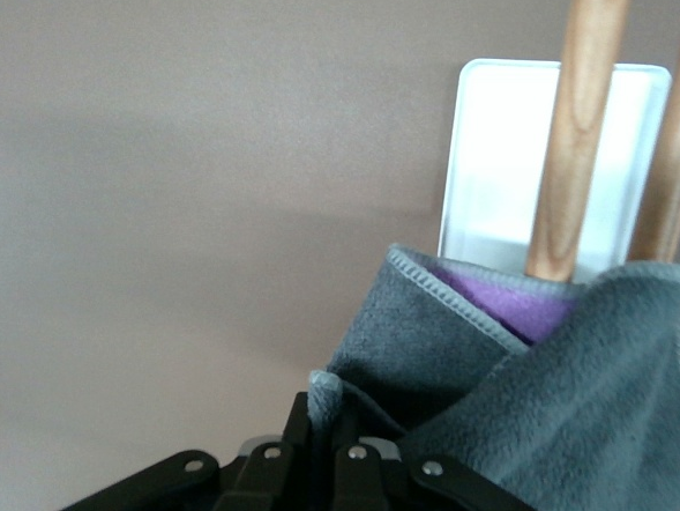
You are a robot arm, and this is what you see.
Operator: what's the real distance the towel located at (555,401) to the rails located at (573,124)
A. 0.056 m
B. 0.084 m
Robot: B.
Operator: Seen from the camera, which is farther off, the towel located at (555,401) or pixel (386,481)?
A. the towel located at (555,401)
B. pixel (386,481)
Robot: A.
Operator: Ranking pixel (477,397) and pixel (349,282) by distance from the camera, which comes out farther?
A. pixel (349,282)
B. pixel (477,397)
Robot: A.
